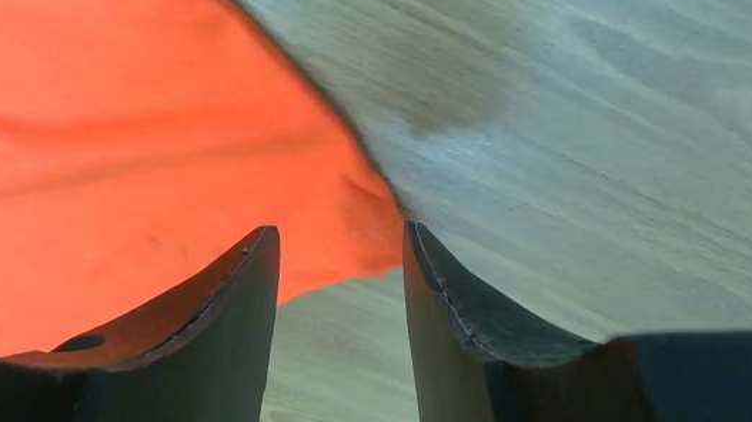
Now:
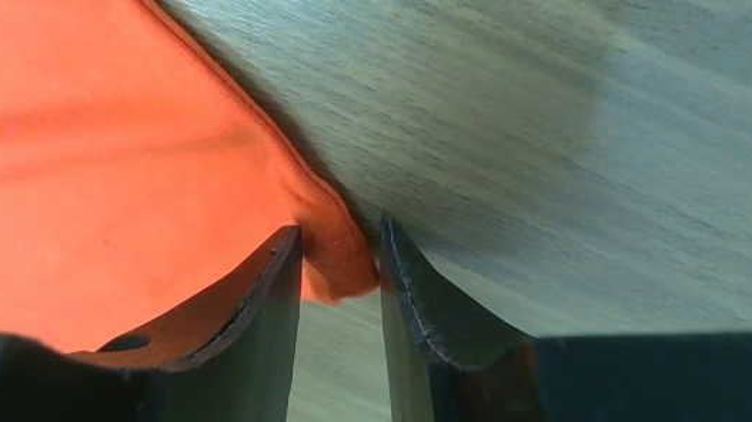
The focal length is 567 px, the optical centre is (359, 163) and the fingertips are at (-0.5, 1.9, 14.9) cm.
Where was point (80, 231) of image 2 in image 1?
[128, 230]
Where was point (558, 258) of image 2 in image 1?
[551, 233]
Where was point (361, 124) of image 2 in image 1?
[413, 130]
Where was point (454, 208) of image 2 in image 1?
[476, 196]
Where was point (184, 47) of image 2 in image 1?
[282, 67]
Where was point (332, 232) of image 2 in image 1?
[377, 218]
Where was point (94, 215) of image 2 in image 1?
[148, 214]
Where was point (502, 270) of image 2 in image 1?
[508, 244]
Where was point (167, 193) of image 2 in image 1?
[229, 190]
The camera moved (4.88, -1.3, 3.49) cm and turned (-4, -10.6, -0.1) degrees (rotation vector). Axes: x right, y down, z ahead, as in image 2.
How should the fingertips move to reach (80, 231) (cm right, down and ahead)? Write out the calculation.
In image 1: (128, 230)
Lens distortion: small
Without the rotation = (128, 230) rotated by (4, 10.6, 0.1) degrees = (244, 187)
Parallax in x = 244 − 80 = 164 px
Pixels from centre = 244 − 359 = -115 px
Depth = (focal length × move right − pixels from centre × move ahead) ÷ parallax = (567 × 4.88 − (-115) × 3.49) ÷ 164 = (2766.96 − (-401.35)) ÷ 164 = 3168.31 ÷ 164 = 19.3 cm
Right of the camera = (x − centre x) × depth ÷ focal length = (80 − 359) × 19.3 ÷ 567 = -9.5 cm
Down from the camera = (y − centre y) × depth ÷ focal length = (231 − 163) × 19.3 ÷ 567 = 2.3 cm
Offset = (right, down, depth) − fingertips = (-9.5, 2.3, 19.3) − (-0.5, 1.9, 14.9) = (-9.0, 0.4, 4.4) cm
Would the fingertips close on that exact spot? no
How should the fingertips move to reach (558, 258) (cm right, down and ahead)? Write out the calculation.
In image 1: (551, 233)
Lens distortion: small
Without the rotation = (551, 233) rotated by (4, 10.6, 0.1) degrees = (675, 198)
Parallax in x = 675 − 558 = 117 px
Pixels from centre = 675 − 359 = 316 px
Depth = (focal length × move right − pixels from centre × move ahead) ÷ parallax = (567 × 4.88 − 316 × 3.49) ÷ 117 = (2766.96 − 1102.84) ÷ 117 = 1664.12 ÷ 117 = 14.2 cm
Right of the camera = (x − centre x) × depth ÷ focal length = (558 − 359) × 14.2 ÷ 567 = 5.0 cm
Down from the camera = (y − centre y) × depth ÷ focal length = (258 − 163) × 14.2 ÷ 567 = 2.4 cm
Offset = (right, down, depth) − fingertips = (5.0, 2.4, 14.2) − (-0.5, 1.9, 14.9) = (5.5, 0.5, -0.7) cm
Would the fingertips close on that exact spot? no
